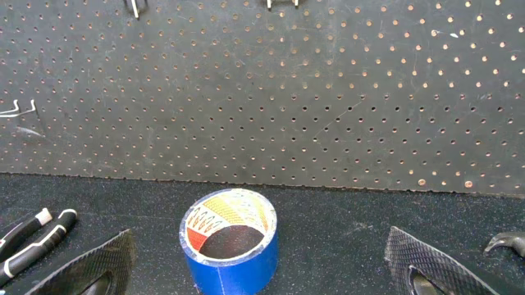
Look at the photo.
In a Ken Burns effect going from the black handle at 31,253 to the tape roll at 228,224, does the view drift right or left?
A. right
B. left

A

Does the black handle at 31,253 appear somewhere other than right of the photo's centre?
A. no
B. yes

B

